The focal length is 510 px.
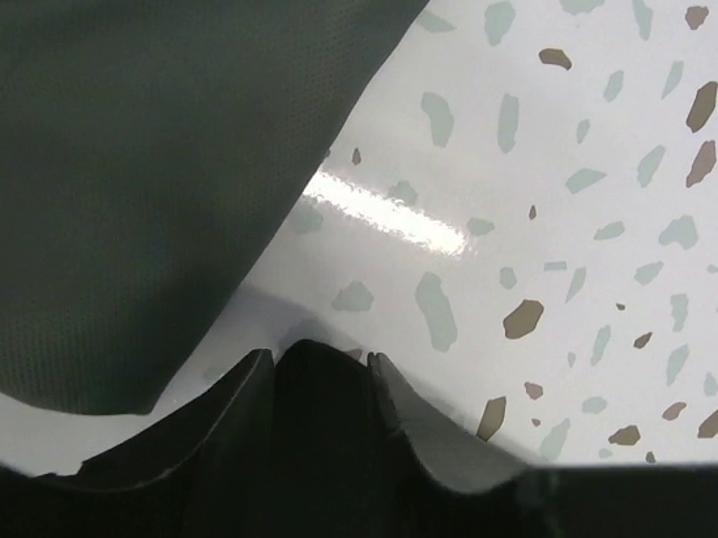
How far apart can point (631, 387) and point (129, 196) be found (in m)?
0.220

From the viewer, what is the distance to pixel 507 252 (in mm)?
190

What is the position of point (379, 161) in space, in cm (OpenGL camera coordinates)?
(0.6, 3.5, -16.5)

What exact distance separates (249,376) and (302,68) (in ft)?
0.247

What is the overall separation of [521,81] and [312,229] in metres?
0.088

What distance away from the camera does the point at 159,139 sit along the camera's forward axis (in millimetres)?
121

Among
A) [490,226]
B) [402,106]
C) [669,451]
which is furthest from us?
[669,451]

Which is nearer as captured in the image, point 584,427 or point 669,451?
point 584,427

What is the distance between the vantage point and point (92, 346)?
12.4 centimetres

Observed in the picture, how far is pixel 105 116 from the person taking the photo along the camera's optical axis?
0.118 meters

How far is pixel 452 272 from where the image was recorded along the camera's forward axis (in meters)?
0.184

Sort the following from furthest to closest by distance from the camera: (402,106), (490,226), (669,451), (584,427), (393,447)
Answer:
(669,451)
(584,427)
(490,226)
(402,106)
(393,447)

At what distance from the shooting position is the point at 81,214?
0.120 m

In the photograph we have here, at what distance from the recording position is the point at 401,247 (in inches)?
6.89

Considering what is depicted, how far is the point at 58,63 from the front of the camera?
0.114m

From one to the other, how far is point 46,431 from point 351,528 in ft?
0.348

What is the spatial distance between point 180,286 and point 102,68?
5.4cm

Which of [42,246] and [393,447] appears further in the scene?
[42,246]

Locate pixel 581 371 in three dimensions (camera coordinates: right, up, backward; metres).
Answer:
(0.094, -0.044, -0.217)

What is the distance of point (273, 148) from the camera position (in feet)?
0.417

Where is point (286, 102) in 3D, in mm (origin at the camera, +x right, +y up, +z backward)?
(-18, 41, -126)

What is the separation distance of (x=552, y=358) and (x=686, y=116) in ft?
0.359

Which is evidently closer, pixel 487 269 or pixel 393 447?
pixel 393 447
